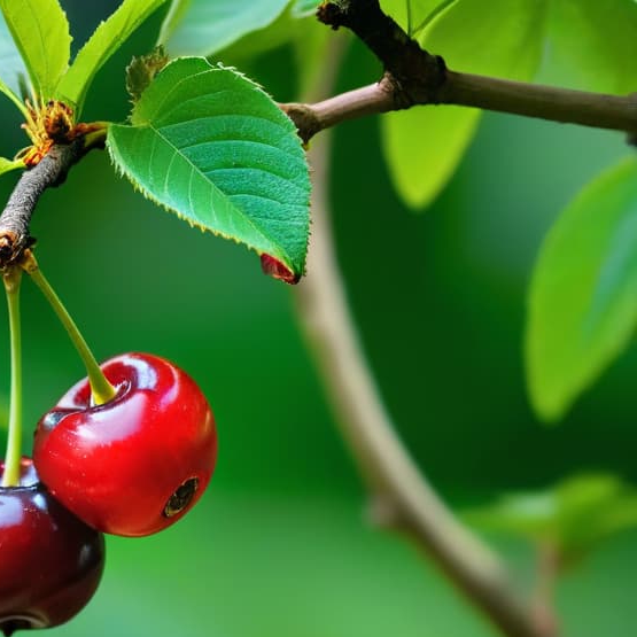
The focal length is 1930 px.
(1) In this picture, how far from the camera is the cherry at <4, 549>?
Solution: Around 22.7 centimeters.
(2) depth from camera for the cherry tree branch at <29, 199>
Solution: Around 19.9 centimeters.
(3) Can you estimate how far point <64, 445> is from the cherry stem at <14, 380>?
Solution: Around 1.0 centimeters.
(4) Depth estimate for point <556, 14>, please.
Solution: Around 24.4 centimeters.
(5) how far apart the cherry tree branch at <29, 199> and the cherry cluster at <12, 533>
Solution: Around 4.6 centimeters.
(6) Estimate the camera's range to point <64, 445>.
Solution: Around 22.4 centimeters.
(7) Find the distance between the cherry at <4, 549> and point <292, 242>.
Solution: Around 5.4 centimeters.
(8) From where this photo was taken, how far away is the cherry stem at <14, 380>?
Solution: Around 22.6 centimeters.
